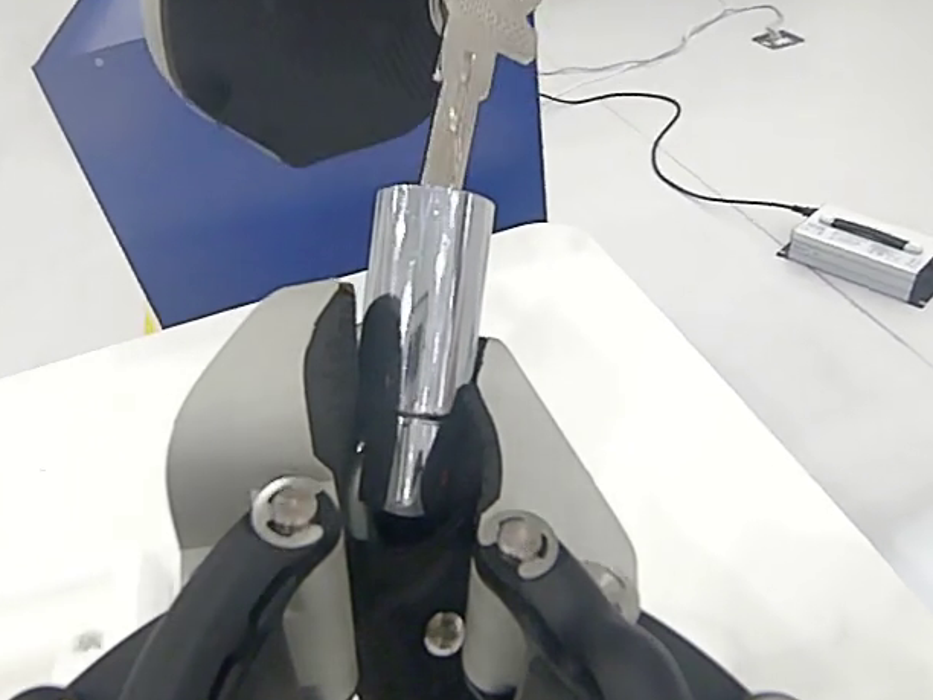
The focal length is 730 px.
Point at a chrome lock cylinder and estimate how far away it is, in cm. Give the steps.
Location: (427, 302)
Opposite edges: (395, 512), (437, 186)
Apparent span = sqrt((437 - 395)^2 + (512 - 186)^2) = 329 px
Real span: about 5.0 cm
Depth = focal length * real span / apparent span = 730 * 5.0 / 329 = 11.1 cm
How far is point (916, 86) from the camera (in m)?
1.96
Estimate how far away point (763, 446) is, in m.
0.44
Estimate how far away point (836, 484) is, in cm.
111.3
